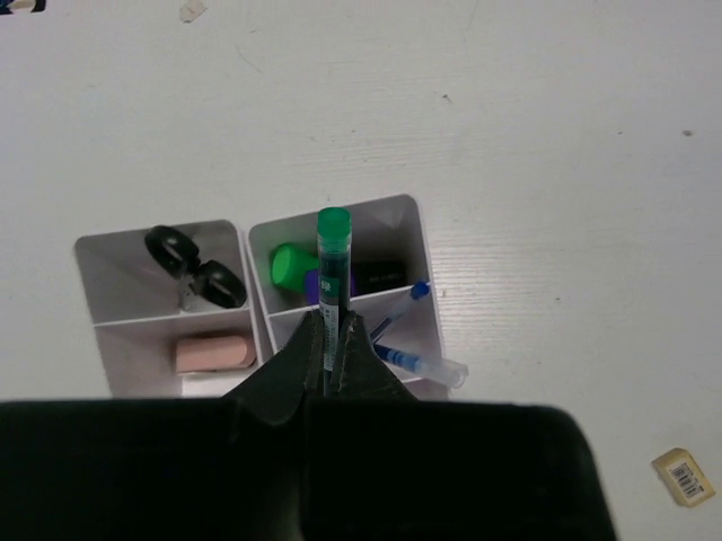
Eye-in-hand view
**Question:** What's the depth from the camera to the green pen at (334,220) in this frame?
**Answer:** 11.2 centimeters

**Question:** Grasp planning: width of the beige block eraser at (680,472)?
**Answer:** 2.5 centimeters

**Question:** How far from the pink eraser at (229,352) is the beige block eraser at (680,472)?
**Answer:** 33.0 centimeters

